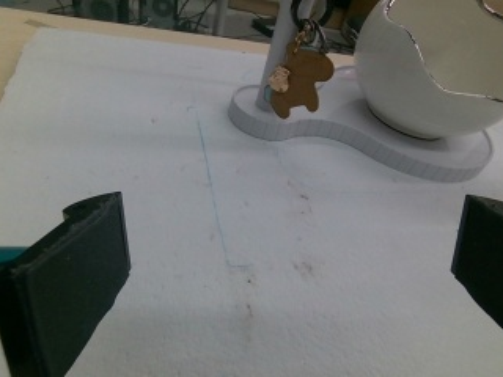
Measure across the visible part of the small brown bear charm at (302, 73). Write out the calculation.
Physical size ≈ 5.2 cm
Edges: (284, 116), (312, 50)
Size in pixels = √((312 - 284)² + (116 - 50)²) = 72 px
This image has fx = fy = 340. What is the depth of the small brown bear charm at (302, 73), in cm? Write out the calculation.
Depth = focal length · physical size / size in pixels = 340 · 5.2 / 72 = 24.6 cm
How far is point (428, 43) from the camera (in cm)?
31.4
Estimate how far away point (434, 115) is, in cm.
25.0
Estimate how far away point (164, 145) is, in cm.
23.3
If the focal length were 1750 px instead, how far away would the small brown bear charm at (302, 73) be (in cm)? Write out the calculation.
Depth = focal length · physical size / size in pixels = 1750 · 5.2 / 72 = 126.4 cm
